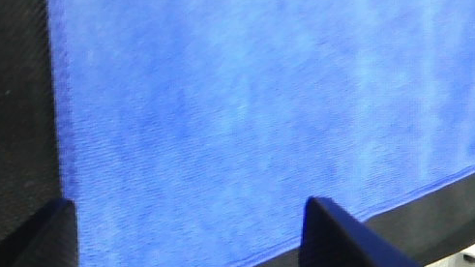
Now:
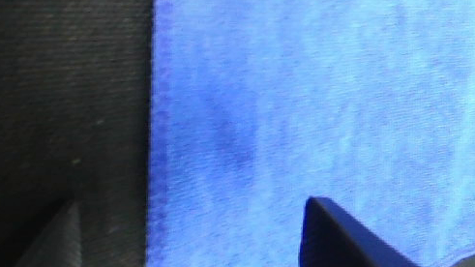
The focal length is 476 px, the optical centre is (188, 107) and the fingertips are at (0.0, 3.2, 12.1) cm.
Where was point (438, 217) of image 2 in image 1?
[344, 177]
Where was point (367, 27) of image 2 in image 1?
[249, 12]
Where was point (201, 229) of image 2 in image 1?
[112, 183]
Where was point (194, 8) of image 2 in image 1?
out of view
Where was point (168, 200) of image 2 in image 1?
[76, 158]
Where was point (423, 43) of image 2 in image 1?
[306, 24]
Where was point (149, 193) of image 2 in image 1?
[59, 152]
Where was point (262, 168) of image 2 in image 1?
[165, 132]
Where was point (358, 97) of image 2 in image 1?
[250, 71]
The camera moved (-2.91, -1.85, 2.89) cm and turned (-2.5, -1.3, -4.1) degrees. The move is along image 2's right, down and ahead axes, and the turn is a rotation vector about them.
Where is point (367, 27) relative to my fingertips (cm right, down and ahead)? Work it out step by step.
Match in image 1: (249, 12)
Lens distortion: small
With the camera's turn undone = (249, 12) rotated by (2.5, 1.3, 4.1) degrees = (268, -5)
Parallax in x = 268 − 367 = -99 px
Pixels from centre = 268 − 188 = 80 px
Depth = (focal length × move right − pixels from centre × move ahead) ÷ parallax = (476 × (-2.91) − 80 × 2.89) ÷ (-99) = (-1385.16 − 231.2) ÷ (-99) = -1616.36 ÷ (-99) = 16.3 cm
Right of the camera = (x − centre x) × depth ÷ focal length = (367 − 188) × 16.3 ÷ 476 = 6.1 cm
Down from the camera = (y − centre y) × depth ÷ focal length = (27 − 107) × 16.3 ÷ 476 = -2.7 cm
Offset = (right, down, depth) − fingertips = (6.1, -2.7, 16.3) − (0.0, 3.2, 12.1) = (6.1, -5.9, 4.2) cm
Is that point where the fingertips would close? no
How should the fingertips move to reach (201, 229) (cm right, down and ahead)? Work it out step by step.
Match in image 1: (112, 183)
Lens distortion: small
With the camera's turn undone = (112, 183) rotated by (2.5, 1.3, 4.1) degrees = (119, 156)
Parallax in x = 119 − 201 = -82 px
Pixels from centre = 119 − 188 = -69 px
Depth = (focal length × move right − pixels from centre × move ahead) ÷ parallax = (476 × (-2.91) − (-69) × 2.89) ÷ (-82) = (-1385.16 − (-199.41)) ÷ (-82) = -1185.75 ÷ (-82) = 14.5 cm
Right of the camera = (x − centre x) × depth ÷ focal length = (201 − 188) × 14.5 ÷ 476 = 0.4 cm
Down from the camera = (y − centre y) × depth ÷ focal length = (229 − 107) × 14.5 ÷ 476 = 3.7 cm
Offset = (right, down, depth) − fingertips = (0.4, 3.7, 14.5) − (0.0, 3.2, 12.1) = (0.4, 0.5, 2.4) cm
Is that point where the fingertips would close? no
